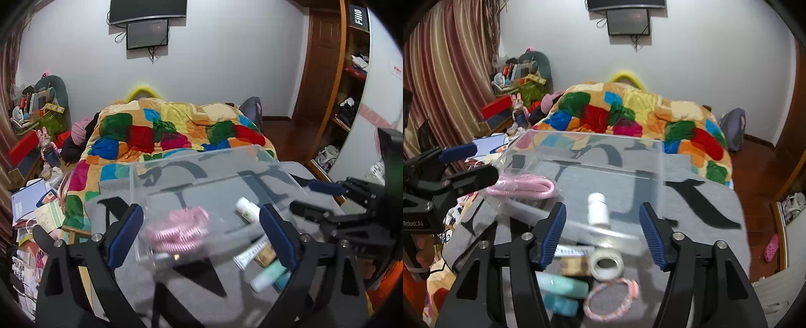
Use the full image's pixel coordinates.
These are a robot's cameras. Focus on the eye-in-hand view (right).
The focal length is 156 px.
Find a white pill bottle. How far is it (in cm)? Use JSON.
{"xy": [597, 207], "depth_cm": 20.3}
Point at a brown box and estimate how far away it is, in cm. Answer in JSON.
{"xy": [575, 267], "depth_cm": 16.1}
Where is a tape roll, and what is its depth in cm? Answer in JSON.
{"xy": [607, 264], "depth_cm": 16.3}
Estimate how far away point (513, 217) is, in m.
0.221
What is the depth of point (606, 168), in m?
0.295
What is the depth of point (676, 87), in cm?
130.9
